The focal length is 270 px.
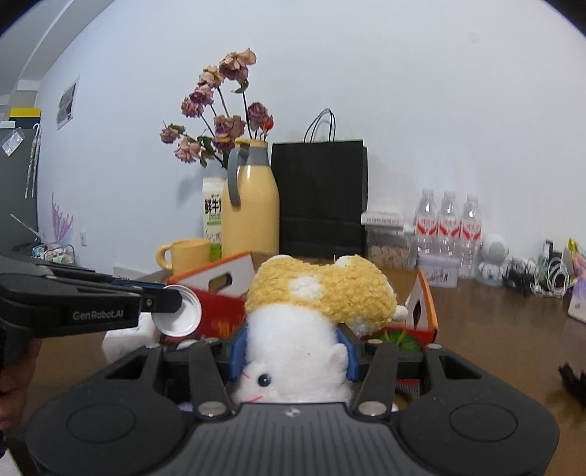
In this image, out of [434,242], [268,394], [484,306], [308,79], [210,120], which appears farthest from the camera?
[210,120]

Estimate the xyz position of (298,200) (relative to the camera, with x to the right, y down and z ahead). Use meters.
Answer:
(0.012, -0.166, 0.693)

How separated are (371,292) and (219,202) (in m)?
0.636

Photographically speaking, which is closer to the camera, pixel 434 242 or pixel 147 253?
pixel 434 242

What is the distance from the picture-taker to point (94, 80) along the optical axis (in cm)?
106.0

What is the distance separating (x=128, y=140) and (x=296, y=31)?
894 millimetres

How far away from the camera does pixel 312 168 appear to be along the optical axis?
2.164ft

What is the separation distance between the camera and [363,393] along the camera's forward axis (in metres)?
0.063

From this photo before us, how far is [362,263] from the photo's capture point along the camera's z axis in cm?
16.8

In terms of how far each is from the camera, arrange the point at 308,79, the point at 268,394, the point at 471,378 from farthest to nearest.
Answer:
the point at 308,79
the point at 268,394
the point at 471,378

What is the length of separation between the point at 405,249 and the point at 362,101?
439mm

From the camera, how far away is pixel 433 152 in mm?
628

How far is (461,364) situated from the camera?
73 mm

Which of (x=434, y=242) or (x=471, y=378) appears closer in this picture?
(x=471, y=378)

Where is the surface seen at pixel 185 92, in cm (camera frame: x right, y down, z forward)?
(-42.9, -67.8, 85.6)

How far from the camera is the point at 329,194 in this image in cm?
65.3

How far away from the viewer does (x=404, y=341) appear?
0.235m

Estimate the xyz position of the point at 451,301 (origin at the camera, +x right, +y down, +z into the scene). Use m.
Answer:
(0.315, 0.076, 0.478)

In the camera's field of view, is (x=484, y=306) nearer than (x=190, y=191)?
Yes

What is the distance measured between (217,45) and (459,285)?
3.751 feet

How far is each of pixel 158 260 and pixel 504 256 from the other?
88.3 centimetres

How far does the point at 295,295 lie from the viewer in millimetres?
144
